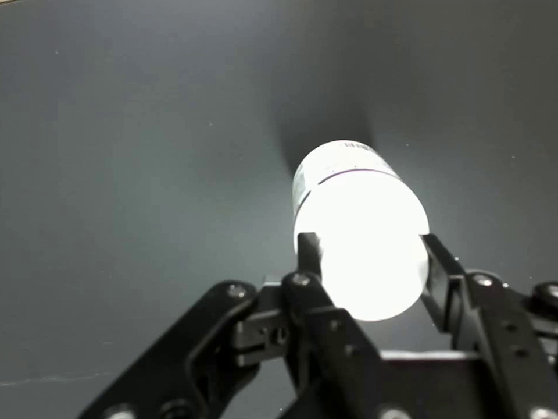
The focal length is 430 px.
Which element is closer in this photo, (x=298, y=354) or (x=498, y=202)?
(x=298, y=354)

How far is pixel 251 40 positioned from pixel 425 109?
0.114 m

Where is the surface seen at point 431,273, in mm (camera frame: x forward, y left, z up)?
(147, -53, -22)

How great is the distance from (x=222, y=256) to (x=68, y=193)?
0.108 metres

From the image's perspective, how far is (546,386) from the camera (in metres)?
0.075

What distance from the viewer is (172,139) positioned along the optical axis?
27.1cm

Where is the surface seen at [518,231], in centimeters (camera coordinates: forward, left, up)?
(28.6, -16.3, -1.5)

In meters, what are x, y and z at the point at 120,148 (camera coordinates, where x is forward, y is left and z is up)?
(0.273, 0.100, 0.038)

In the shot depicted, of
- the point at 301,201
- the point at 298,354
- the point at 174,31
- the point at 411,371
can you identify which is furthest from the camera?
the point at 174,31

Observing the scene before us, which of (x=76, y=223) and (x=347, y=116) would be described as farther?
(x=76, y=223)

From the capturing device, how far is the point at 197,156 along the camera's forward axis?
27.4 centimetres

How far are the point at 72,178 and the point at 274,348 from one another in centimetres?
21.4

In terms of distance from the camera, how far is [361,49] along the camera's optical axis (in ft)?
0.832

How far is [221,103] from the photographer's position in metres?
0.264

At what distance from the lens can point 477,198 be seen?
280 millimetres

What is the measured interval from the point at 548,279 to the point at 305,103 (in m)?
0.211

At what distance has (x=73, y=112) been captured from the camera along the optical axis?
26.7 centimetres

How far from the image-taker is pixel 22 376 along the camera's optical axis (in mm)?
324

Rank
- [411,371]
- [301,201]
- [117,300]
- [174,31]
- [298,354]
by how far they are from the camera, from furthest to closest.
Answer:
1. [117,300]
2. [174,31]
3. [301,201]
4. [298,354]
5. [411,371]

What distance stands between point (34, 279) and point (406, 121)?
0.891ft

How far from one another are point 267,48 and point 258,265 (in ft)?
0.463

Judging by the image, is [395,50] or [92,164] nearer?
[395,50]

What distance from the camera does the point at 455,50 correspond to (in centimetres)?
25.3
